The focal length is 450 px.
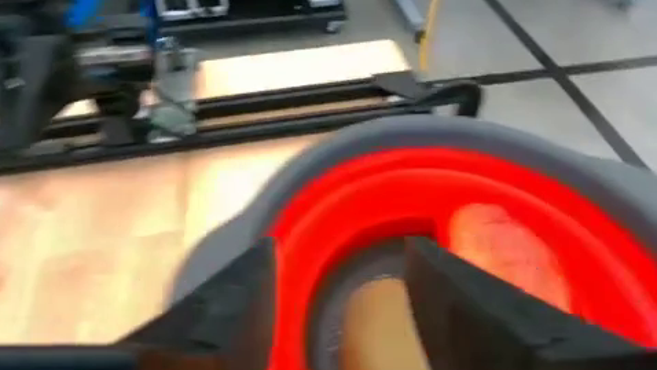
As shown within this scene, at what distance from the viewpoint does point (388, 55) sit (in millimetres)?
660

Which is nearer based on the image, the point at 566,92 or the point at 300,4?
the point at 566,92

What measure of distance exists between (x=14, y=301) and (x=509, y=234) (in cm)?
44.2

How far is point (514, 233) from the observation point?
0.226 metres

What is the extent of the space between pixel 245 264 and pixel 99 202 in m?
0.468

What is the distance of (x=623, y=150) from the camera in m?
1.770

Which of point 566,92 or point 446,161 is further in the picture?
point 566,92

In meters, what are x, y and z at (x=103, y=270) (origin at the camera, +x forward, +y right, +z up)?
(0.430, -0.227, -0.086)

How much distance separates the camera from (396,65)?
2.111ft

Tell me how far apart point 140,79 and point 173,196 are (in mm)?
184

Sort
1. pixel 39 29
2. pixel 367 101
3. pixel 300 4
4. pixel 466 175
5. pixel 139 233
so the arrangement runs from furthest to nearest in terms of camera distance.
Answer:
pixel 300 4 → pixel 367 101 → pixel 139 233 → pixel 39 29 → pixel 466 175

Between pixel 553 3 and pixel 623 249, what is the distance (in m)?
2.726

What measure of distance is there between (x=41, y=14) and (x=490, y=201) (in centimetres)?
31.3

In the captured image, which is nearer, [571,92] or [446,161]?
[446,161]

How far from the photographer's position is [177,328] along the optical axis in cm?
6.1

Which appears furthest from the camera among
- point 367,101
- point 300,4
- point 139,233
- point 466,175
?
point 300,4

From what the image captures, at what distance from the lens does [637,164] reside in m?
1.721

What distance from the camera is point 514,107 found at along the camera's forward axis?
1.925 meters

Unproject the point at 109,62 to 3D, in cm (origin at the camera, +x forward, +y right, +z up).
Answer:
(32.0, -16.6, 9.2)

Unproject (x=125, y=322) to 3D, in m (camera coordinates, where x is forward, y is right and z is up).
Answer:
(0.397, -0.188, -0.127)

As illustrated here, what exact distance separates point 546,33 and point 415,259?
2.571 metres

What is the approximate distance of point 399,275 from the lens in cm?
24.9

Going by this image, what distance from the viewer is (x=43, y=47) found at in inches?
10.80
